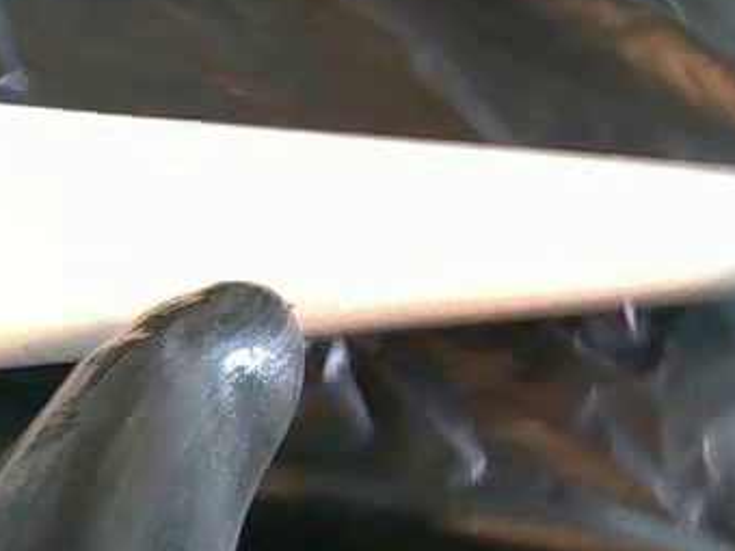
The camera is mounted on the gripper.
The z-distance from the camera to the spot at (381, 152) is 131 millimeters.
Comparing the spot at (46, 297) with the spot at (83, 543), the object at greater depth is the spot at (46, 297).
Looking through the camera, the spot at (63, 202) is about 109 millimeters away.
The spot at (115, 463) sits 68 millimeters from the camera.
